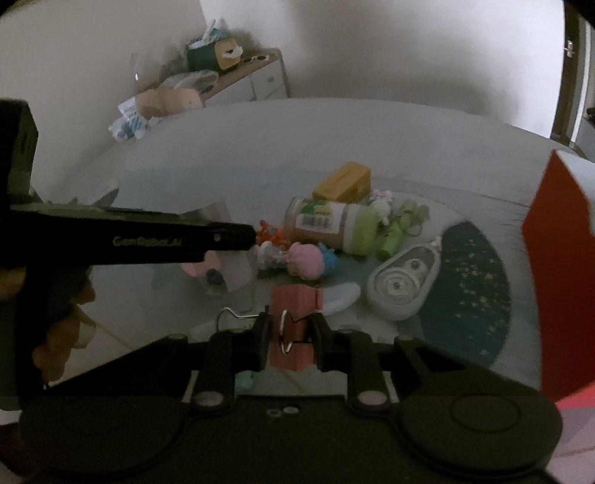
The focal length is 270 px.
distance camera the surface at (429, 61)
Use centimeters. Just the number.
79.8
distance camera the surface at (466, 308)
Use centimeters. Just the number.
19.6
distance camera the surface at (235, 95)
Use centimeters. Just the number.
79.2
